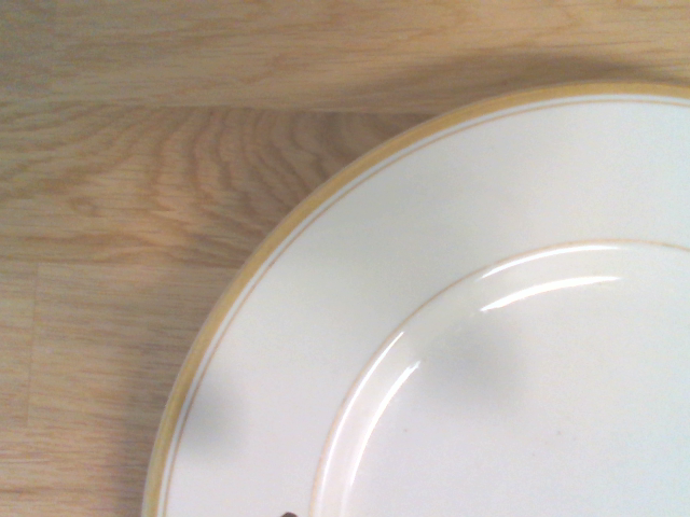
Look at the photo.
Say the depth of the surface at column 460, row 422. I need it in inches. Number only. 7.2
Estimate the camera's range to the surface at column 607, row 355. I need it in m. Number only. 0.185
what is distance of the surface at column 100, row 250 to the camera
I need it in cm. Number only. 19.6
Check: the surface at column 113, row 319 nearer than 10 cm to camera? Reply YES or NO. NO
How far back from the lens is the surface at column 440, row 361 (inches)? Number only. 7.3
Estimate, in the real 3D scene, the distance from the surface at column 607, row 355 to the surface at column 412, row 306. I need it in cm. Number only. 5.7
